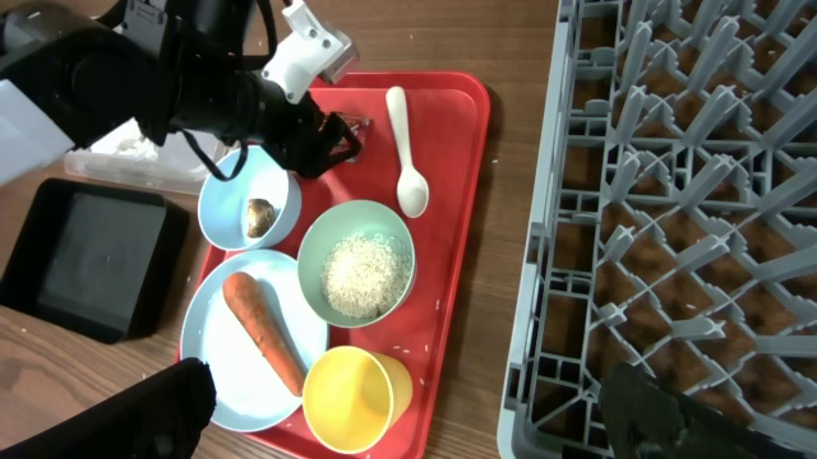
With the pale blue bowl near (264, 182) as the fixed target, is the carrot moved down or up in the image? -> up
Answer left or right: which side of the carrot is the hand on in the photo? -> right
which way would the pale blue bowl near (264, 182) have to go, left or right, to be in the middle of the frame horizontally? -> right
